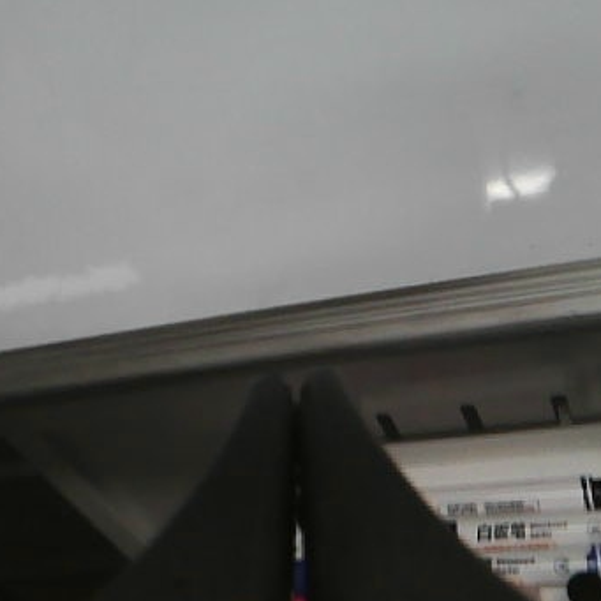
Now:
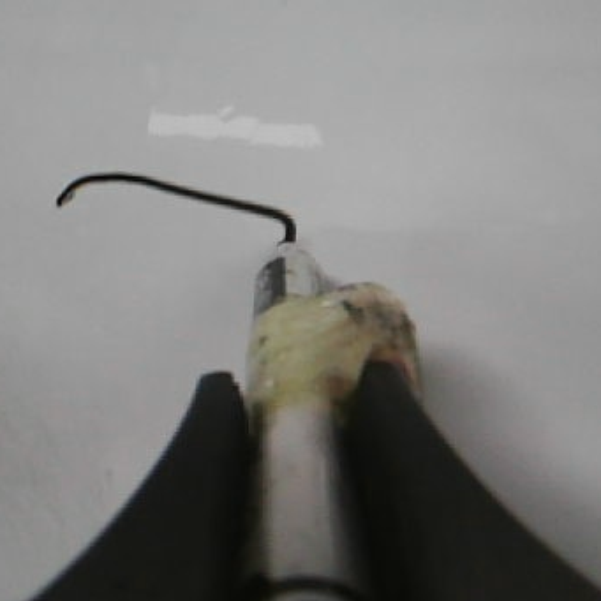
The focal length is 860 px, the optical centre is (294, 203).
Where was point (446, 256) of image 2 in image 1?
out of view
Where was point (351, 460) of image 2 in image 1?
on the gripper
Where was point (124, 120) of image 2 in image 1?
out of view
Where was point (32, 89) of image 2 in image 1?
out of view
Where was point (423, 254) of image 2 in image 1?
out of view
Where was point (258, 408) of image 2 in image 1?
on the gripper
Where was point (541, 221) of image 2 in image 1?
out of view
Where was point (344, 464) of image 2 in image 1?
on the gripper
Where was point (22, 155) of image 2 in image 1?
out of view
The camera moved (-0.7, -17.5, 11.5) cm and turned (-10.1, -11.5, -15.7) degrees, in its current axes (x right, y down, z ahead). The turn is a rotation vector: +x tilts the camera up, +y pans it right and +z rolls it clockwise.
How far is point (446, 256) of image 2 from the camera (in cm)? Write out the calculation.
Match in image 1: out of view, so can't triangulate
Estimated depth ≈ 18.4 cm
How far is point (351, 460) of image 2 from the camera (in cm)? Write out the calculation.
Match in image 1: it moves with the camera, so can't triangulate
Estimated depth ≈ 9.6 cm
